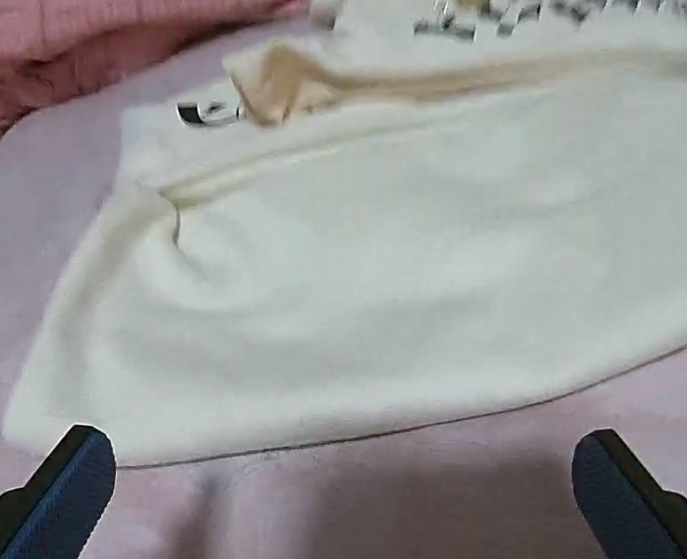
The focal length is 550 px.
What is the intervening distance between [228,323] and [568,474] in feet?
0.46

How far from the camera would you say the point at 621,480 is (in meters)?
0.08

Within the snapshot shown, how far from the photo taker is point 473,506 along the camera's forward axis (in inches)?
5.42

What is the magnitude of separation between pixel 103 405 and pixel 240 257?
0.308ft

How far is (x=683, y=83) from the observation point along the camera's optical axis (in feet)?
0.83

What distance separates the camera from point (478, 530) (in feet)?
0.43

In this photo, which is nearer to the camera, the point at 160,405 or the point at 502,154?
the point at 160,405

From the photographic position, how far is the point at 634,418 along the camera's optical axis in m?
0.14

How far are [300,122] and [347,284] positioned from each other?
14.5cm

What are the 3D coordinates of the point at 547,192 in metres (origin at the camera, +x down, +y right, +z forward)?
(-0.039, 0.092, 0.232)

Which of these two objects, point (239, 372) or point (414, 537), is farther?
point (239, 372)

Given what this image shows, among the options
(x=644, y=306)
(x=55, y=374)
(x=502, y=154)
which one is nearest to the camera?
(x=644, y=306)

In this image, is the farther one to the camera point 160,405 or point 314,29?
point 314,29

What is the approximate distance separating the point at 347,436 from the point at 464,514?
0.154ft

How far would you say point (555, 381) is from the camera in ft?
0.52

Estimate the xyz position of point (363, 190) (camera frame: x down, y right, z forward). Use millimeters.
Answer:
(-43, 10, 261)

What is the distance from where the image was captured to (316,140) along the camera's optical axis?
0.30 metres

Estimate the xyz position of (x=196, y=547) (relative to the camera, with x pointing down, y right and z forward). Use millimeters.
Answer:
(80, -43, 143)

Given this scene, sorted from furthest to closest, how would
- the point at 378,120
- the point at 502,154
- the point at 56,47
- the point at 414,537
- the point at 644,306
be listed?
the point at 56,47 → the point at 378,120 → the point at 502,154 → the point at 644,306 → the point at 414,537

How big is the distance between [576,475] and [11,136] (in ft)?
2.21

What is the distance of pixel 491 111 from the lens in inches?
10.96

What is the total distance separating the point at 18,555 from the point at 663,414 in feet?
0.54

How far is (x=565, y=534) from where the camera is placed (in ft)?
0.41
